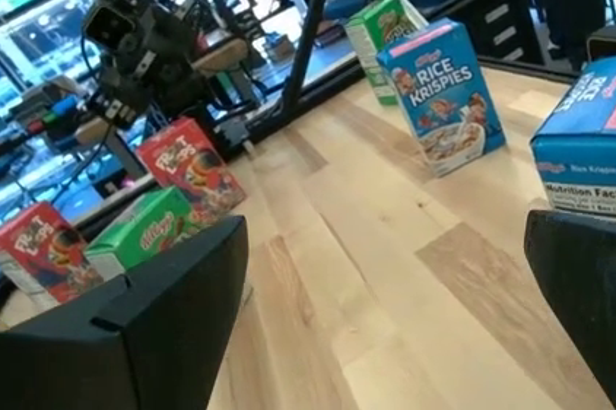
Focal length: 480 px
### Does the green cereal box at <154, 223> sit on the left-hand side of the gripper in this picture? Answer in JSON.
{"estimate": true}

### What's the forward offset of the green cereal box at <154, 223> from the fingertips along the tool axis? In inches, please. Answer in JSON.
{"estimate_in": 10.6}

